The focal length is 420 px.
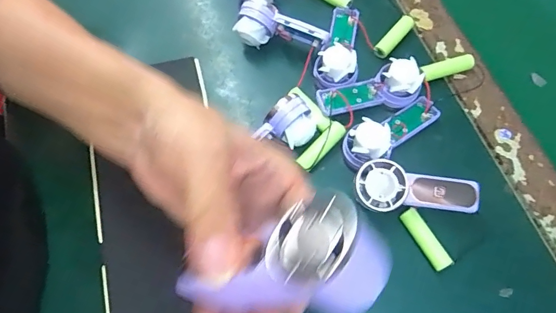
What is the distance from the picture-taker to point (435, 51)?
15.86 inches

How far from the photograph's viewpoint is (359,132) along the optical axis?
335 millimetres

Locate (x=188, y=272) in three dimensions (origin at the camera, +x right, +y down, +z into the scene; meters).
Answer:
(-0.043, 0.056, 0.204)

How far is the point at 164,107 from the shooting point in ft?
0.793

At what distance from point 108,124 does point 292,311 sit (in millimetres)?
164

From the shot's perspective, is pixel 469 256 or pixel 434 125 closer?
pixel 469 256

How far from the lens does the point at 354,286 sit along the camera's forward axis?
0.611 feet

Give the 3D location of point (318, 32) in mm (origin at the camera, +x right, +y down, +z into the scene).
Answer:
(37, -113, 377)

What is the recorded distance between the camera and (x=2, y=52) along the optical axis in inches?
12.34

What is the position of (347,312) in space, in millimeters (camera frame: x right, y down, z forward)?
(32, 71, 190)

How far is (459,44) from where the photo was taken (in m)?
0.404

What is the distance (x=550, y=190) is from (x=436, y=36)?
0.178 meters

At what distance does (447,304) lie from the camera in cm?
30.9

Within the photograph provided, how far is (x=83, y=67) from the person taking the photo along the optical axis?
0.288 meters

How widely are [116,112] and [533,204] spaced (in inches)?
12.75

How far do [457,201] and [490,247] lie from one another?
0.048 meters

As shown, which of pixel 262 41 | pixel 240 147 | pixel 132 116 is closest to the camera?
pixel 240 147

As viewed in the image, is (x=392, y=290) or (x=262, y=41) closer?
(x=392, y=290)

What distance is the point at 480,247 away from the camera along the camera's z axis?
322mm

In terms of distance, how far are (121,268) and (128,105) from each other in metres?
0.141

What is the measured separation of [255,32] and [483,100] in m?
0.220

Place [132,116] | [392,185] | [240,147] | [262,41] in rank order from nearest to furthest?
[240,147] → [132,116] → [392,185] → [262,41]
